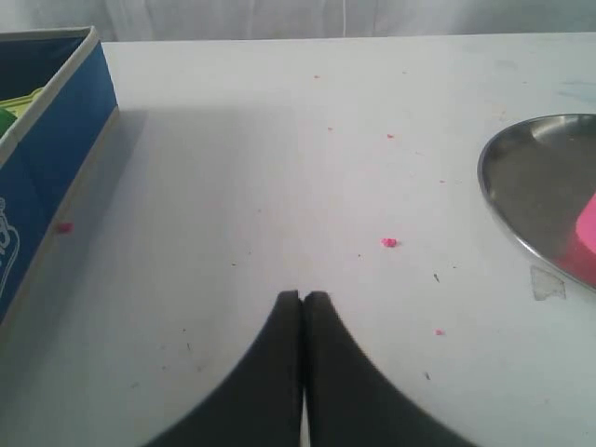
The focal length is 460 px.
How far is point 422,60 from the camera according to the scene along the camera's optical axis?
618mm

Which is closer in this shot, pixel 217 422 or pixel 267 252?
pixel 217 422

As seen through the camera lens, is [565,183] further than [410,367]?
Yes

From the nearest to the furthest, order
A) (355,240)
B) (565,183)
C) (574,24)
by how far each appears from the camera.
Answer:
(355,240)
(565,183)
(574,24)

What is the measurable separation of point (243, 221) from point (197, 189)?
0.060 metres

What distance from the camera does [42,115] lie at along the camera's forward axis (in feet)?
1.098

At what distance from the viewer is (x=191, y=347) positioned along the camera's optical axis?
267 mm

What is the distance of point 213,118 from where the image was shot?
1.615ft

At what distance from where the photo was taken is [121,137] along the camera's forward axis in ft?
1.519

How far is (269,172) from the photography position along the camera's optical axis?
1.341 ft

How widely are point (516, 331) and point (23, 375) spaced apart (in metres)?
0.283

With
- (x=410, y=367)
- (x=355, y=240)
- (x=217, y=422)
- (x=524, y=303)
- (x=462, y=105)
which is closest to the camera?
(x=217, y=422)

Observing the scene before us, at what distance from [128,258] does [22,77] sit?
0.906 ft

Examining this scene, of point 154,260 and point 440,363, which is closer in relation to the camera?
point 440,363

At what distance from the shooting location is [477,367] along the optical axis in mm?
256

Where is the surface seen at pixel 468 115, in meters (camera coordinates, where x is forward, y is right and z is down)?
(0.492, 0.184, -0.093)

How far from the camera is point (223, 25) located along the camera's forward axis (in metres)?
0.739

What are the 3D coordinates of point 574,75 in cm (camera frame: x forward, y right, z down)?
(56.9, 34.1, -15.6)

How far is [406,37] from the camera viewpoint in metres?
0.692

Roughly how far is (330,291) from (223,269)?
75 millimetres

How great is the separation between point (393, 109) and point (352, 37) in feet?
0.973

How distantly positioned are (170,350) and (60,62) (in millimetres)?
342

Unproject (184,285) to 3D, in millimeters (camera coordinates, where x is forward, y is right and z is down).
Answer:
(304, -74, 55)
